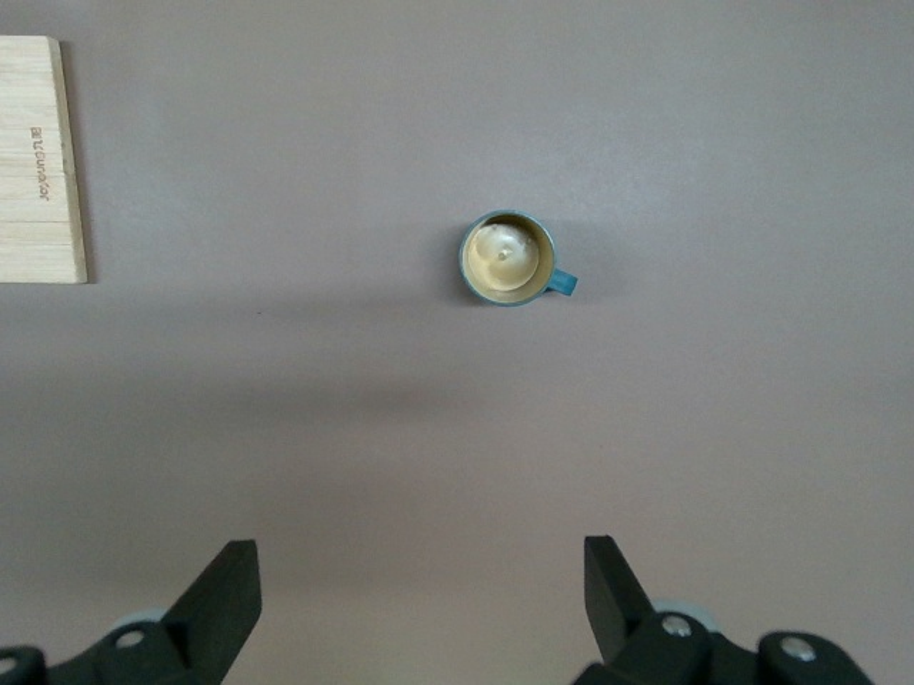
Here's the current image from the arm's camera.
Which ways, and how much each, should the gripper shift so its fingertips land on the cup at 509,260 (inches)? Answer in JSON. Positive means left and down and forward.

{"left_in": -2.5, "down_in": -3.9, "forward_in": 16.2}

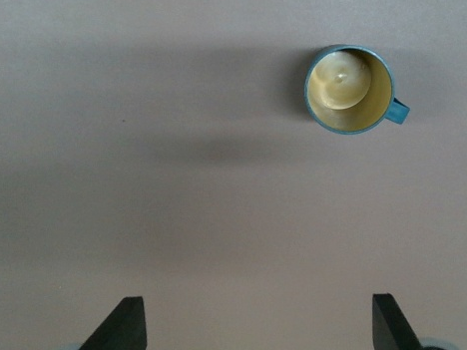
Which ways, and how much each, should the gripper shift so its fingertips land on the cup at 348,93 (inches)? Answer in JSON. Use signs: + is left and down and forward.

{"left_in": -3.4, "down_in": -4.1, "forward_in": 11.7}

